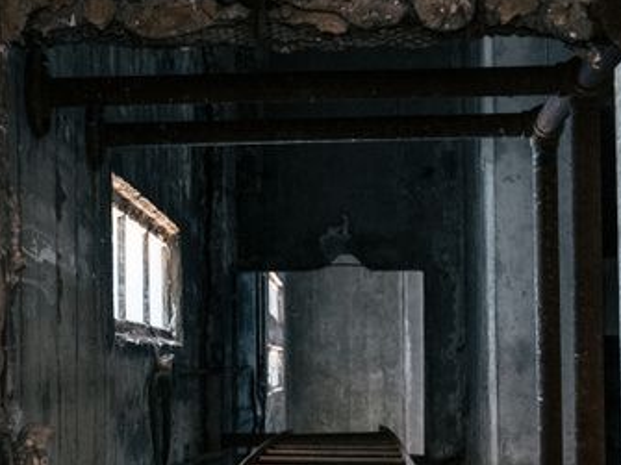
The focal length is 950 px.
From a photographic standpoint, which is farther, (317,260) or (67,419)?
(317,260)

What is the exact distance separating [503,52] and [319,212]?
7.88 ft

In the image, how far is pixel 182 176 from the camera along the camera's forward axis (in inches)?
253

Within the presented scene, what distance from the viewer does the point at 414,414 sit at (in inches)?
571

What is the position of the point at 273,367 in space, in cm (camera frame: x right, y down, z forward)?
(-58, 217, 1502)

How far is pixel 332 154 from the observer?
27.1 ft

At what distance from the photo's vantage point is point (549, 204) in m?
3.79

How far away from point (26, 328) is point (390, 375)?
13.1 meters

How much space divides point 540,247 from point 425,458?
4432 millimetres

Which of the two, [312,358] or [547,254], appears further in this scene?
[312,358]

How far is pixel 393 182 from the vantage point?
8185mm

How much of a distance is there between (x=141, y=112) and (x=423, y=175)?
11.8 feet

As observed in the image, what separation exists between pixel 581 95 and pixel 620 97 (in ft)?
6.13

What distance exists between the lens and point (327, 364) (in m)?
16.1

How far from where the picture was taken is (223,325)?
7.73 m

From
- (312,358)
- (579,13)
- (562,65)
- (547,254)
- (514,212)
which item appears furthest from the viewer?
(312,358)

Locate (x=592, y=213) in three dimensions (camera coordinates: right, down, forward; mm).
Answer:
(990, -64, 3293)

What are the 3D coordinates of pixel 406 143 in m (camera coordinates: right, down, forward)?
(0.83, -0.75, 8.09)

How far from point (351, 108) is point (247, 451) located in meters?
3.12

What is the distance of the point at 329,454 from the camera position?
5.88 meters

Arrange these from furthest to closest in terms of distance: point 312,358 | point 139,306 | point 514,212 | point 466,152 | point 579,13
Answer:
point 312,358
point 466,152
point 514,212
point 139,306
point 579,13

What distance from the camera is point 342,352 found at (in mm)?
15993

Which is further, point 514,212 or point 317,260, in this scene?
point 317,260
